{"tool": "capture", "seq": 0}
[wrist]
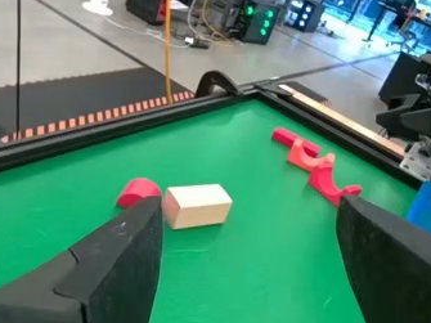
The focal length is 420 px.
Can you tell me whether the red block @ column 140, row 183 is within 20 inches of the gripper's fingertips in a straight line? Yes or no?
yes
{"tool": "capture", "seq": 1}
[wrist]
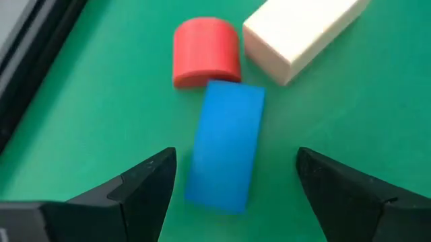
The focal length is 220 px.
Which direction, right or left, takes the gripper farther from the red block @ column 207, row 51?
right
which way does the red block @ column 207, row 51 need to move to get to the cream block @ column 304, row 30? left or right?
right
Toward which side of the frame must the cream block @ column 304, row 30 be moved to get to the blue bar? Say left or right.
left
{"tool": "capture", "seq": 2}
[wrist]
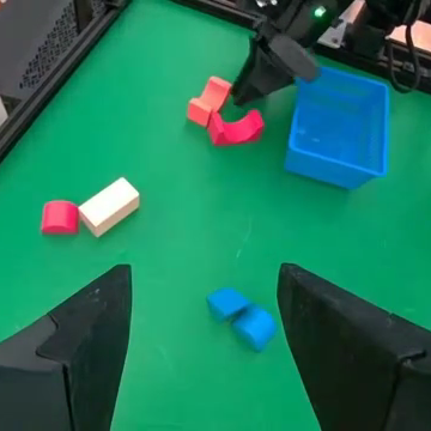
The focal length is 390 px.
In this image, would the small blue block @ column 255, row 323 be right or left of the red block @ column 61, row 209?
right
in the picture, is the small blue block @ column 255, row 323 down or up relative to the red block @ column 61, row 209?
down
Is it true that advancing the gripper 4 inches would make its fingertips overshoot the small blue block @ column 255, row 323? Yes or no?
no
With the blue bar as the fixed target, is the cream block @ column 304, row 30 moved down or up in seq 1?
down
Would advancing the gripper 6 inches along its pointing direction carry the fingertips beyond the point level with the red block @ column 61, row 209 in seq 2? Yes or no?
no
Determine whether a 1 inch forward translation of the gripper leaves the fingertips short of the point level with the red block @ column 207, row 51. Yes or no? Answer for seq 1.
no
